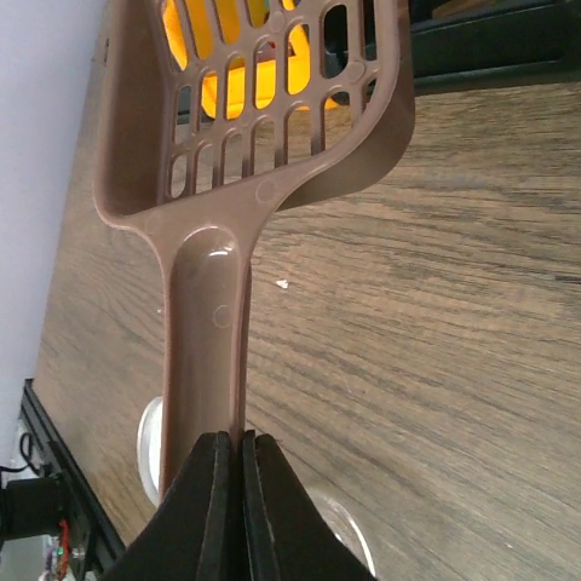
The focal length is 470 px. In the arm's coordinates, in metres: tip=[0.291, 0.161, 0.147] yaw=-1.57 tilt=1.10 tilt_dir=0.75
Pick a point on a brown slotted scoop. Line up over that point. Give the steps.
Brown slotted scoop: at (201, 233)
Spot straight below the gripper: (533, 444)
Error right in the image ≈ 0.001 m
Error up in the image ≈ 0.046 m
Image right, in the arm's axes = (cos(yaw), sin(yaw)) = (cos(-1.57), sin(-1.57)) = (0.001, -1.000)
Image up, in the arm's axes = (-sin(yaw), cos(yaw)) = (1.000, 0.001)
Move = error right · image right + error up · image up = 0.001 · (0.001, -1.000) + 0.046 · (1.000, 0.001) = (0.046, -0.001) m
New position = tip + move = (0.291, 0.161) + (0.046, -0.001) = (0.337, 0.160) m
Distance to move = √(0.046² + (-0.001)²) = 0.046 m
Lined up to begin with (within 0.02 m)? 0.046 ≥ 0.02, so no
